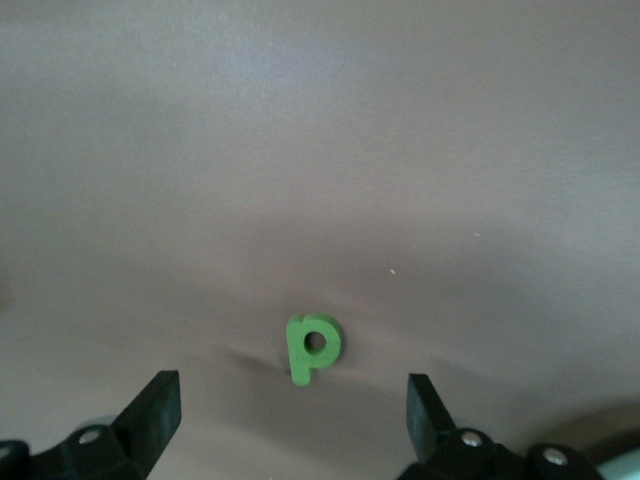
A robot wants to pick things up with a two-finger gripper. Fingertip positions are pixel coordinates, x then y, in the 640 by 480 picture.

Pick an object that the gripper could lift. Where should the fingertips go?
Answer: [[267, 347], [366, 346]]

